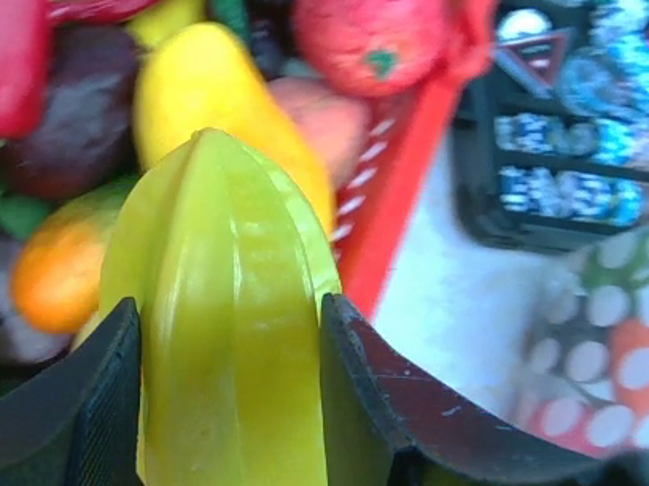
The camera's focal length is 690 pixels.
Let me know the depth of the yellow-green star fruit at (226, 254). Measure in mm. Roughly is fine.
about 138mm
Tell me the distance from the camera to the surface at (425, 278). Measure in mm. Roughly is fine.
about 552mm
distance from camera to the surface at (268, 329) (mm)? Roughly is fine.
about 141mm
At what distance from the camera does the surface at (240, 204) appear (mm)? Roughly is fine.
about 143mm
